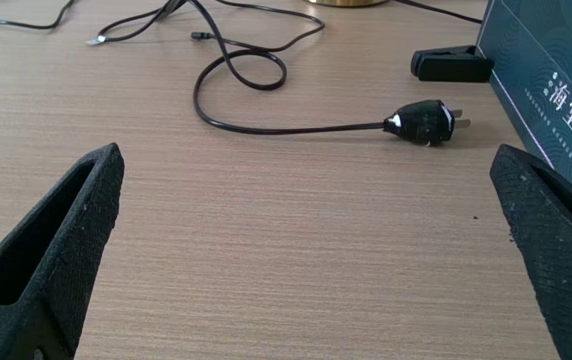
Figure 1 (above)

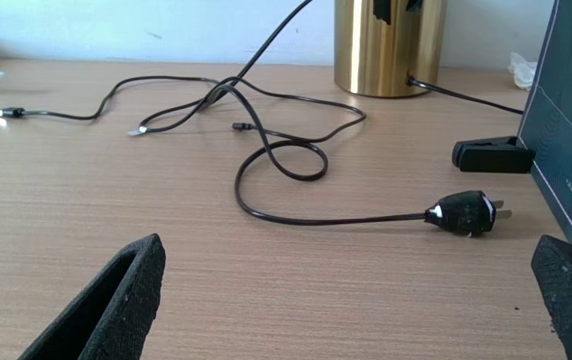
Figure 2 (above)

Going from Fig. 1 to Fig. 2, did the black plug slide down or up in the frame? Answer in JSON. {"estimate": "down"}
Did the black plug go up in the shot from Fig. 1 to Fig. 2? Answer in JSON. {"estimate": "no"}
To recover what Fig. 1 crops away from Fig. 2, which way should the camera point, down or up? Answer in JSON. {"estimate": "up"}
